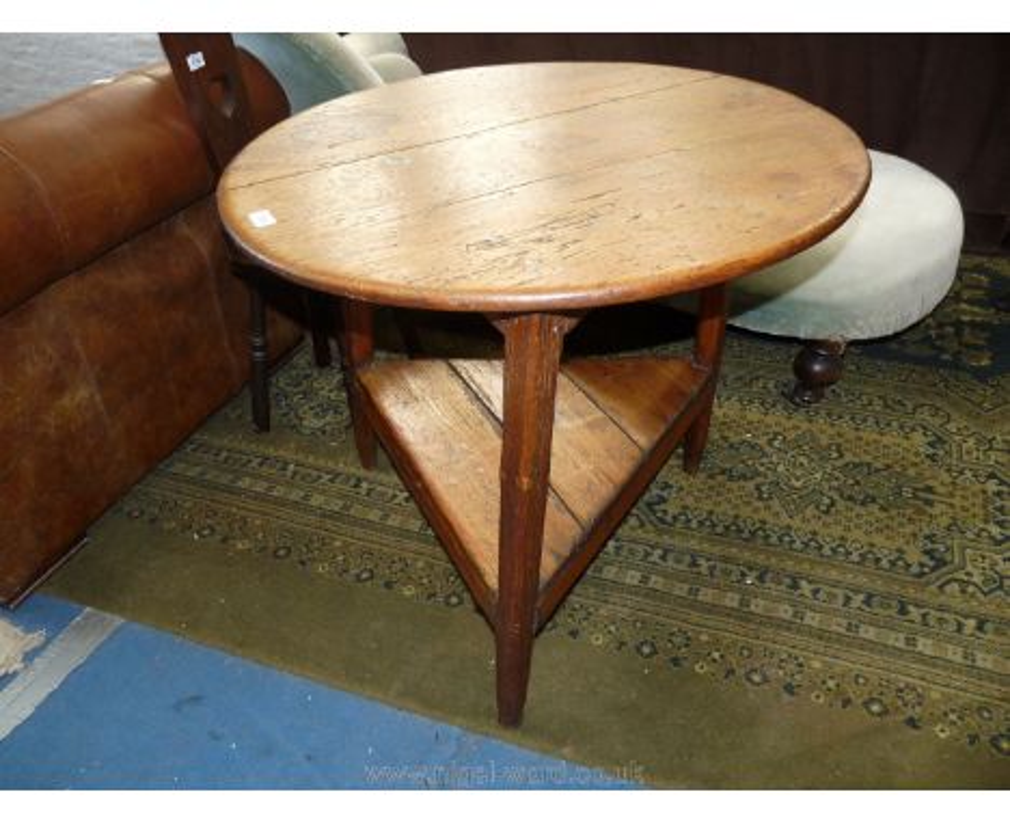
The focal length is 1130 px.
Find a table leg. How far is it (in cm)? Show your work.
Pixel: (525, 495)
Endpoints: (508, 724), (534, 314)
Size in the image = √((534 - 508)² + (724 - 314)²) = 411 px
Real size ≈ 45.2 cm
Distance from the camera = focal length × real size / size in the image = 1130 × 45.2 / 411 = 124.3 cm
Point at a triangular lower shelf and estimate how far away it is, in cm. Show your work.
Pixel: (579, 454)
Endpoints: (398, 463), (678, 428)
Size in the image = √((678 - 398)² + (463 - 428)²) = 282 px
Real size ≈ 38.7 cm
Distance from the camera = focal length × real size / size in the image = 1130 × 38.7 / 282 = 155.1 cm
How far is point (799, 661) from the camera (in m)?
1.53
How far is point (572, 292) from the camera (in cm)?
111.7
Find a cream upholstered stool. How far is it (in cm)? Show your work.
Pixel: (860, 275)
Endpoints: (784, 335), (952, 193)
Size in the image = √((952 - 784)² + (335 - 193)²) = 220 px
Real size ≈ 35.2 cm
Distance from the camera = focal length × real size / size in the image = 1130 × 35.2 / 220 = 180.8 cm
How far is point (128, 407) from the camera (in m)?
1.71
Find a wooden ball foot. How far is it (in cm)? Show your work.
Pixel: (816, 370)
Endpoints: (795, 402), (836, 342)
Size in the image = √((836 - 795)² + (402 - 342)²) = 73 px
Real size ≈ 12.2 cm
Distance from the camera = focal length × real size / size in the image = 1130 × 12.2 / 73 = 188.8 cm
